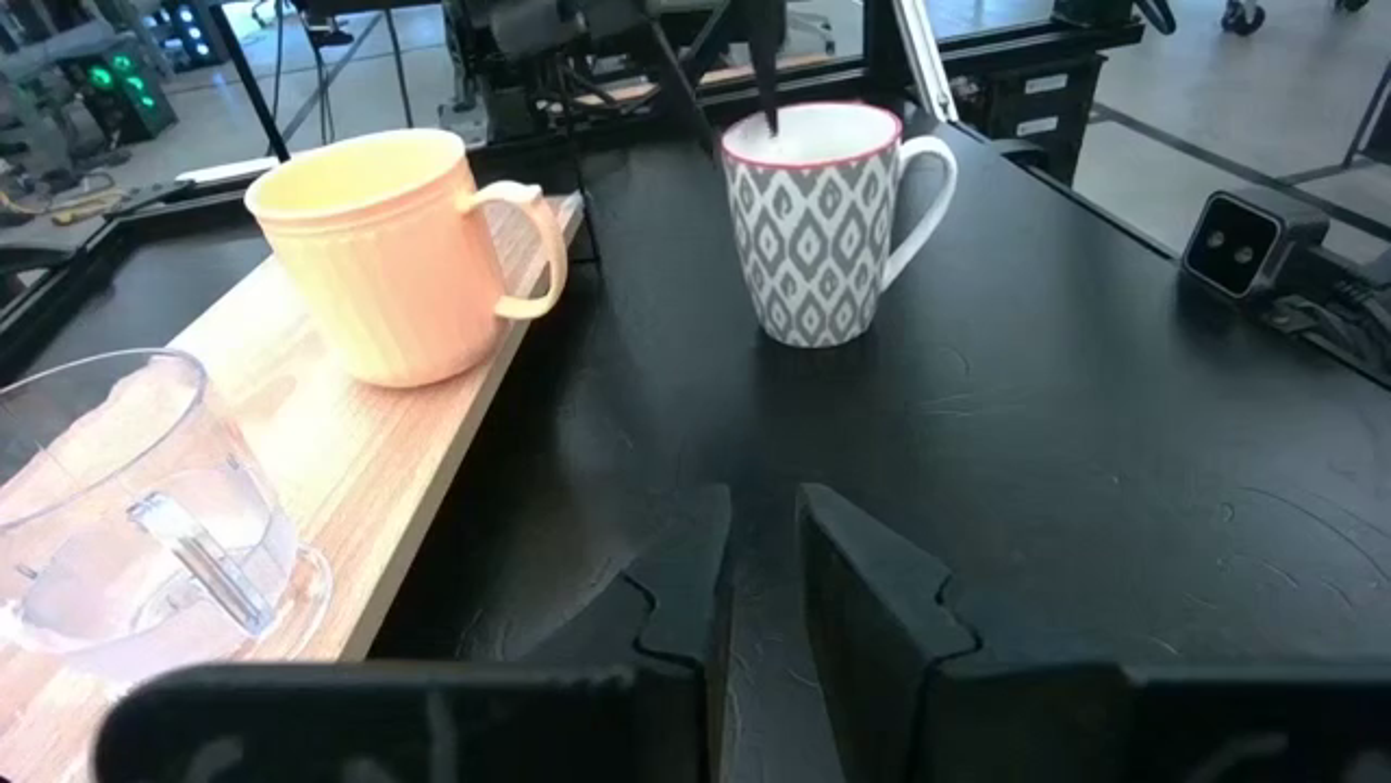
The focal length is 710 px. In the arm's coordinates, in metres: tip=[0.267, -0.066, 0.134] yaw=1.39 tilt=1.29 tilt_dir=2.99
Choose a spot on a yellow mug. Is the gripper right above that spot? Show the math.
Yellow mug: pixel (394, 251)
Where the gripper would land: below the picture
Gap right in the picture: about -0.129 m
Gap up in the picture: about 0.168 m
Picture right, in the arm's axes = (cos(yaw), sin(yaw)) = (cos(1.39), sin(1.39)) = (0.180, 0.984)
Picture up, in the arm's axes = (-sin(yaw), cos(yaw)) = (-0.984, 0.180)
Move = gap right * picture right + gap up * picture up = -0.129 * (0.180, 0.984) + 0.168 * (-0.984, 0.180) = (-0.189, -0.097) m
Goal = tip + move = (0.267, -0.066) + (-0.189, -0.097) = (0.078, -0.163) m
Distance to move = sqrt((-0.189)^2 + (-0.097)^2) = 0.212 m
Lined up (within 0.02 m)? 0.212 >= 0.02, so no
